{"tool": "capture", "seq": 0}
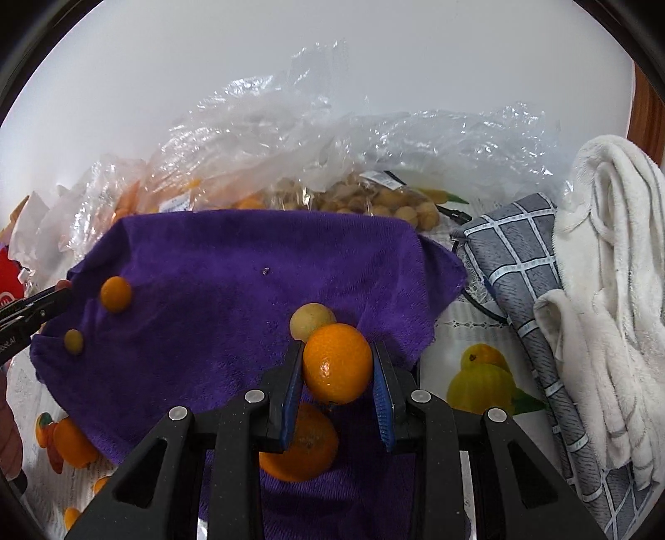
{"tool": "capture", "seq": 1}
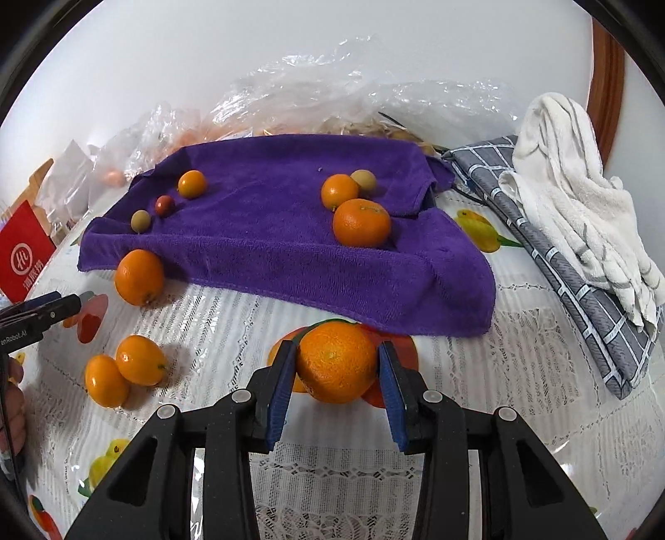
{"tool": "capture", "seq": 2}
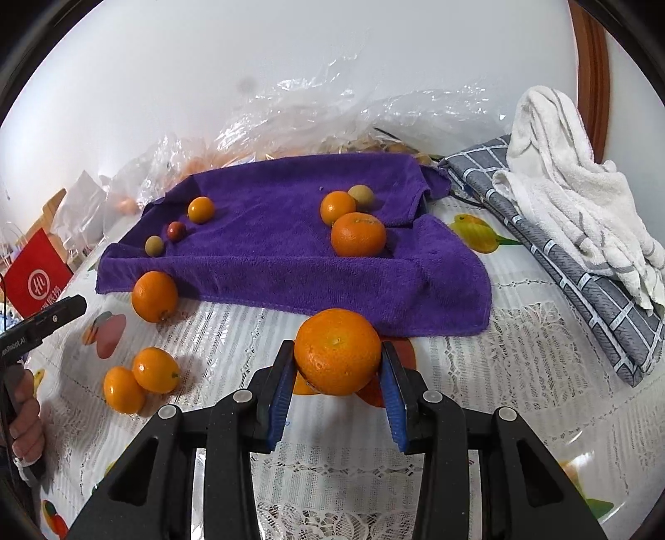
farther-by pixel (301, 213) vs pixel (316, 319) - 5.5 inches
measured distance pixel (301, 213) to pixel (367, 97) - 8.0 inches
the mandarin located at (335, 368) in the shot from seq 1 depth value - 3.9 inches
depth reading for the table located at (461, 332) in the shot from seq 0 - 6.4 inches
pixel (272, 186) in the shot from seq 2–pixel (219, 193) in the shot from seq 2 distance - 3.2 inches
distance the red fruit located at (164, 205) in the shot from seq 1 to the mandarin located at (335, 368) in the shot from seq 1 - 9.6 inches
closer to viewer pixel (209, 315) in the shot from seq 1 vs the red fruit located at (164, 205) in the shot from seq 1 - pixel (209, 315) in the shot from seq 1
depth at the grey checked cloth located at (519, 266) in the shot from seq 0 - 5.9 inches
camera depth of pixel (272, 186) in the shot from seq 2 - 12.4 inches
